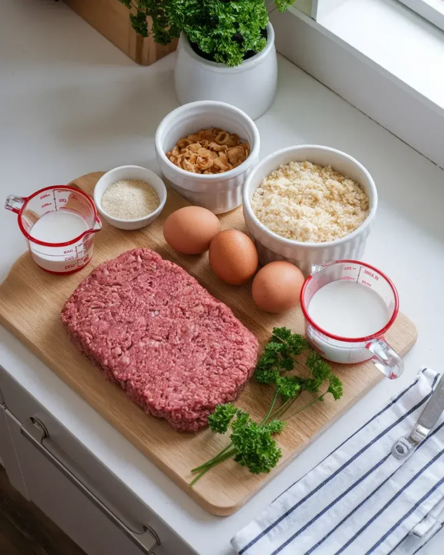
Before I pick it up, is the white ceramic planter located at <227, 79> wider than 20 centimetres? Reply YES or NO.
NO
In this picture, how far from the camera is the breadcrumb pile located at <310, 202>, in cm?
around 123.0 centimetres
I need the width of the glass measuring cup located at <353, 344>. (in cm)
around 9.7 centimetres
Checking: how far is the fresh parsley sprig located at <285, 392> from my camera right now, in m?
around 1.146 metres
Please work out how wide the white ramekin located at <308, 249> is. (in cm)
around 13.7 centimetres
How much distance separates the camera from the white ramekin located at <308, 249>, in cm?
around 119.2 centimetres
